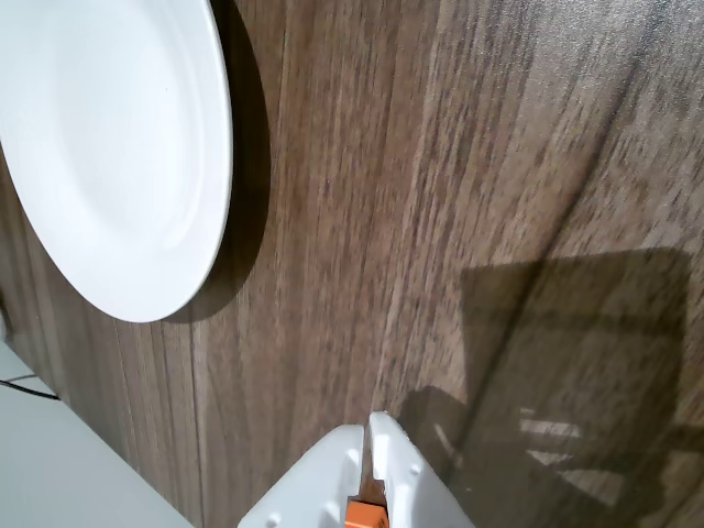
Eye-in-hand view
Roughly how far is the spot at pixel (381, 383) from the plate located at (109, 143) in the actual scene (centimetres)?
17.1 cm
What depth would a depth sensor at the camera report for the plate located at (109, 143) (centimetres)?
18.7 cm
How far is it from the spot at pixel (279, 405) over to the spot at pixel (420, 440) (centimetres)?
7.1 cm
